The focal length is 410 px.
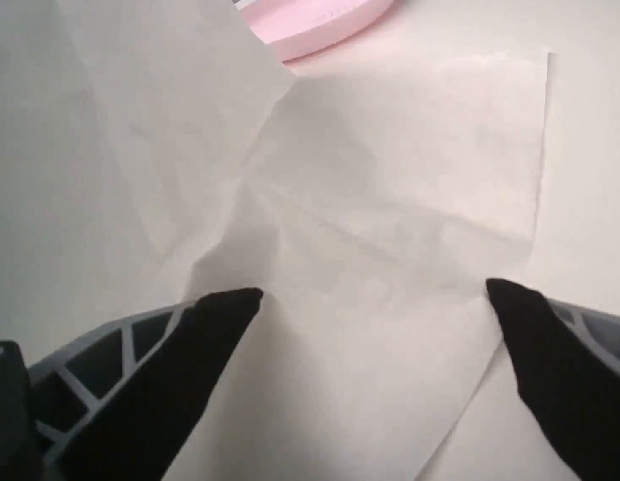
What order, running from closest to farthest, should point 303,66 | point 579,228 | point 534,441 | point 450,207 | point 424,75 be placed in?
point 534,441, point 579,228, point 450,207, point 424,75, point 303,66

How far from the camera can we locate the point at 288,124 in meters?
0.224

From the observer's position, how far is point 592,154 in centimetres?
13.3

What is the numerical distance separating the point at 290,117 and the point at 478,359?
171 mm

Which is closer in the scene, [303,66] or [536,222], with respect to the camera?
[536,222]

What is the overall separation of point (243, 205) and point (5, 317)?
130 millimetres

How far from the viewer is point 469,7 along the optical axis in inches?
10.18

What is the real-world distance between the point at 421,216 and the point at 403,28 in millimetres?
193

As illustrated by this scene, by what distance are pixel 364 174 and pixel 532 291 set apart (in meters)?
0.094

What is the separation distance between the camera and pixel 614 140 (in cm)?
13.2

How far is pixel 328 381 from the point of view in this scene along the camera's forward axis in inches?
4.77

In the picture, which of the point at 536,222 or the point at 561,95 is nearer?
the point at 536,222

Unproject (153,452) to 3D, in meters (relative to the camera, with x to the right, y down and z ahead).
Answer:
(-0.030, 0.040, 0.079)

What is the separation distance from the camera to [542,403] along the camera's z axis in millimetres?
86

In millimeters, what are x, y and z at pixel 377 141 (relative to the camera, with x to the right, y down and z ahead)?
(30, -46, 189)

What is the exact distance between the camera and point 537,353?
0.087 metres

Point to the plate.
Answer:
[330, 6]

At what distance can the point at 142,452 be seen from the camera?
0.247 ft
